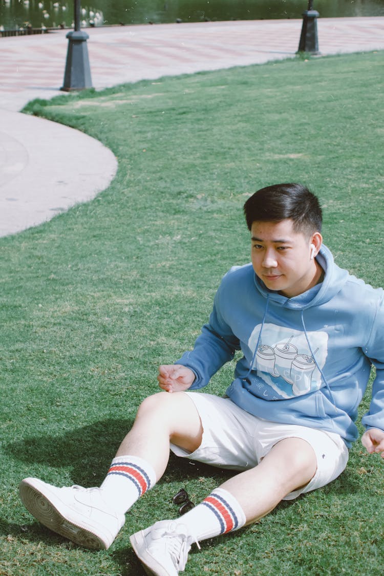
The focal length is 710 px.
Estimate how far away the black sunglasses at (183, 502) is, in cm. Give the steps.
Edge pixels: (176, 493), (188, 511)
Actual span ≈ 8.1 cm
Apparent span = √((188 - 176)² + (511 - 493)²) = 22 px
Distance from the camera = focal length × actual span / apparent span = 710 × 8.1 / 22 = 261.4 cm
